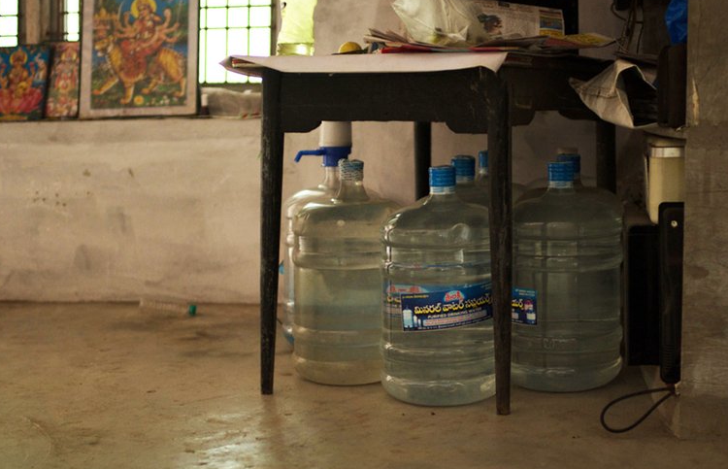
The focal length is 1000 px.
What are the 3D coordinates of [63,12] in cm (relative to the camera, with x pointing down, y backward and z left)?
(-85, -381, 115)

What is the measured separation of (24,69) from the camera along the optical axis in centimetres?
370

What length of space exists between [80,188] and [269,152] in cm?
161

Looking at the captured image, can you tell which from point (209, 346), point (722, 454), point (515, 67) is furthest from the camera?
point (209, 346)

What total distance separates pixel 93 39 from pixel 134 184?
1.80 ft

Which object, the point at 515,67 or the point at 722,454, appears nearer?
the point at 722,454

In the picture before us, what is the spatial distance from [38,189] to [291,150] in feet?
3.14

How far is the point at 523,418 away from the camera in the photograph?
6.87 feet

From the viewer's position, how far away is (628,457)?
6.00ft

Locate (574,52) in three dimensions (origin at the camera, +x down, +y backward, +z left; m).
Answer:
(-0.43, -2.40, -0.50)

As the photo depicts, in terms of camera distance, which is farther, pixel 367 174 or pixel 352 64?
pixel 367 174

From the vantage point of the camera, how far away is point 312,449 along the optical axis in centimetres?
190

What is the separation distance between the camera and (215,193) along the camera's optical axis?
138 inches

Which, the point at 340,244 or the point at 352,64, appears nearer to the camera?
the point at 352,64

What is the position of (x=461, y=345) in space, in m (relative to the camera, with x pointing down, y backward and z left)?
(0.25, -2.31, -0.22)

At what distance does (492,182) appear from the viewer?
2090mm

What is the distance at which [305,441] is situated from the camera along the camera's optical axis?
6.39 ft

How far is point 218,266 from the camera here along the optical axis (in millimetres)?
3508

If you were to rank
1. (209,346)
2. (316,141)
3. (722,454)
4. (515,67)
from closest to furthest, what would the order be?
1. (722,454)
2. (515,67)
3. (209,346)
4. (316,141)

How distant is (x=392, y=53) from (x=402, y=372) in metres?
0.72

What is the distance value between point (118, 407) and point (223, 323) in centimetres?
96

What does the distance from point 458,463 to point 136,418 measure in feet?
2.39

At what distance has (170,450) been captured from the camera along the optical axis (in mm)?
1905
